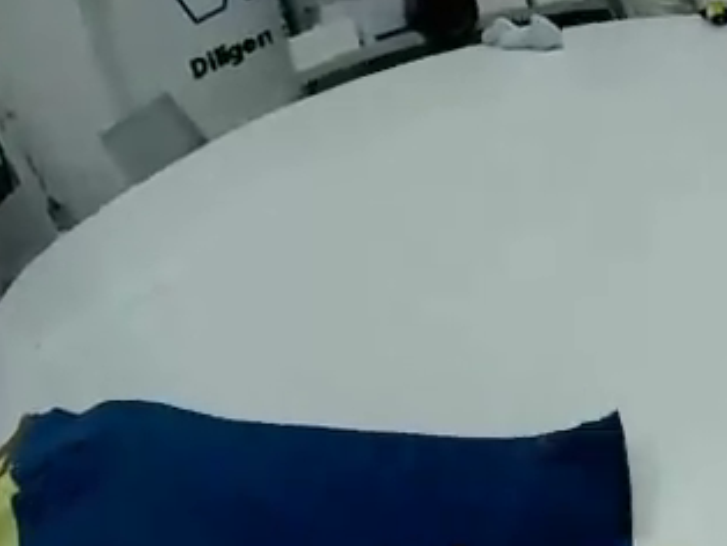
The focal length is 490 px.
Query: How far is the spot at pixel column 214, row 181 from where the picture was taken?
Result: around 648 mm
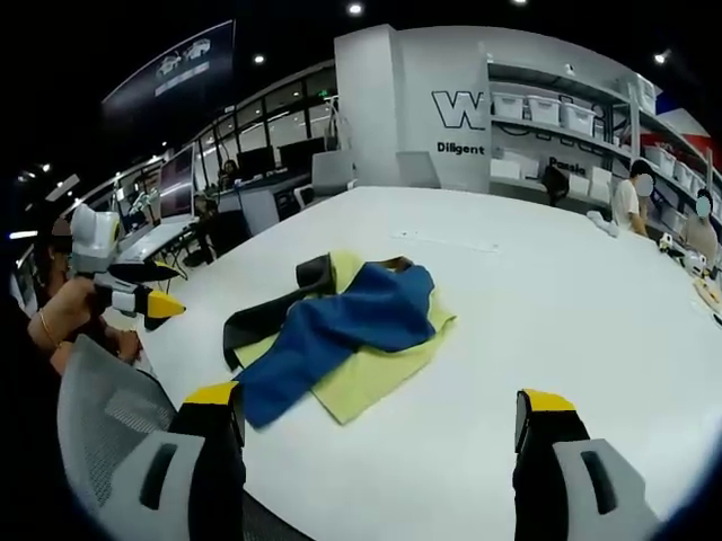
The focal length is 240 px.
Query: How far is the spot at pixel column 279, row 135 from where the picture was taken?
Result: around 3403 mm
